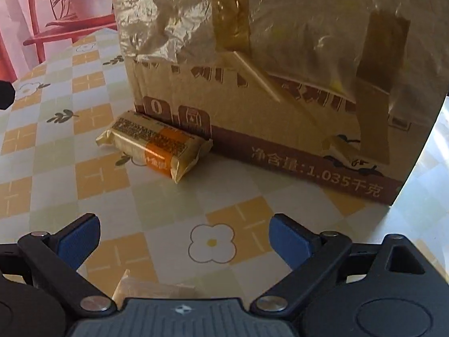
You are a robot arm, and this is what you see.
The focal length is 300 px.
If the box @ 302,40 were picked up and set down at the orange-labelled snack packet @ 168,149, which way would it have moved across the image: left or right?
left
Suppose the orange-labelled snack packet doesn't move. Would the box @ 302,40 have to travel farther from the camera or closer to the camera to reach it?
farther
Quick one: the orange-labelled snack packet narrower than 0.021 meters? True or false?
false
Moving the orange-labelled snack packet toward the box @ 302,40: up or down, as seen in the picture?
up
